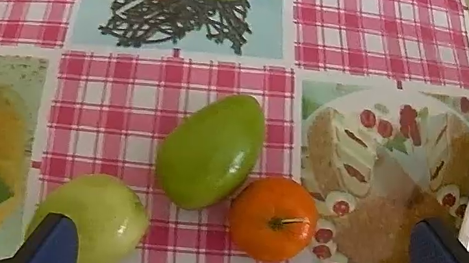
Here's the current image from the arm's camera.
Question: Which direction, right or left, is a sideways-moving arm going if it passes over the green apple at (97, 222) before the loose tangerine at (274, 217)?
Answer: right

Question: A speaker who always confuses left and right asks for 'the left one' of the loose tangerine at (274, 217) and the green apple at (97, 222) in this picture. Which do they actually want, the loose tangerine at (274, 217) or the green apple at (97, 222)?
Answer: the loose tangerine

